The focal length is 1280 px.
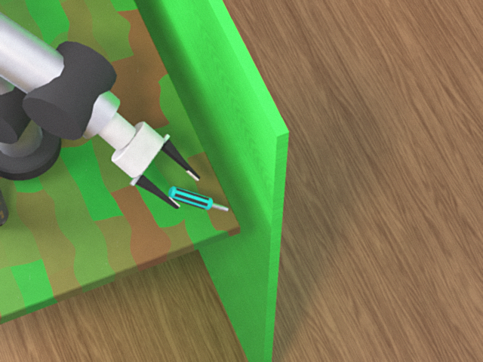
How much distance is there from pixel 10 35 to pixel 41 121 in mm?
153

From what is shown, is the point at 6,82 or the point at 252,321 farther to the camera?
the point at 252,321

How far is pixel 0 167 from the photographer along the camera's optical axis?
2.198 metres

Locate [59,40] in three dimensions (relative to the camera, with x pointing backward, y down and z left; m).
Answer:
(-2.362, -0.261, 0.336)

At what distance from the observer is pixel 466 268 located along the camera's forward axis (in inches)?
124.54

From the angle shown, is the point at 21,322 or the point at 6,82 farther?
the point at 21,322

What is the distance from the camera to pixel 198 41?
2.244 metres

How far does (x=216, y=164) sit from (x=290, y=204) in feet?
2.478

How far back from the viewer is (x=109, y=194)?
2.213 metres

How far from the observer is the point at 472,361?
3050 mm

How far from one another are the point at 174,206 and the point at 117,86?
334mm

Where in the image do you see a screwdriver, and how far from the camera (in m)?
[194, 199], 2.097 m

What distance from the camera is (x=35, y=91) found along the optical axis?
196.0 cm

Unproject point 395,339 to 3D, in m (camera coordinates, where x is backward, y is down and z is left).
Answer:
(-3.075, 0.383, -0.372)

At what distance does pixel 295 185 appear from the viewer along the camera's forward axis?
10.724 feet

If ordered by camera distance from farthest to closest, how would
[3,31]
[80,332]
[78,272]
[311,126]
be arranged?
[311,126], [80,332], [78,272], [3,31]

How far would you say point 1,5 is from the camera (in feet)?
7.865

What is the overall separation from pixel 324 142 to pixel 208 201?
1256 mm
